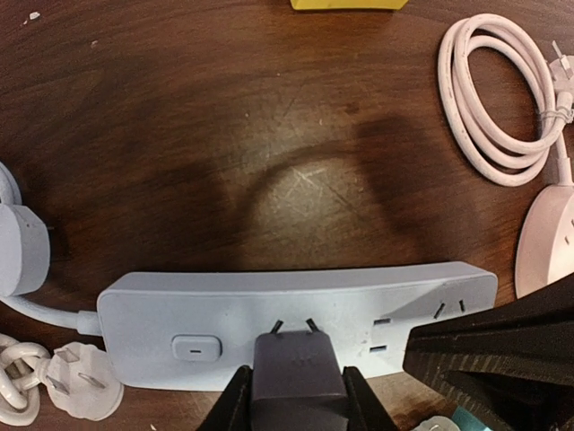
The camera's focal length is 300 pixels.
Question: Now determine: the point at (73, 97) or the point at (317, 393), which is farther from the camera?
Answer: the point at (73, 97)

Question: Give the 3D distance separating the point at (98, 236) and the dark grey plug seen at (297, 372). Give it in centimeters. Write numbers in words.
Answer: ten centimetres

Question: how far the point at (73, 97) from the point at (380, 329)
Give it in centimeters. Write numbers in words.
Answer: seventeen centimetres

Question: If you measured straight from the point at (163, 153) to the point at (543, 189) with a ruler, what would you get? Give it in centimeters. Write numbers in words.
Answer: twenty-three centimetres

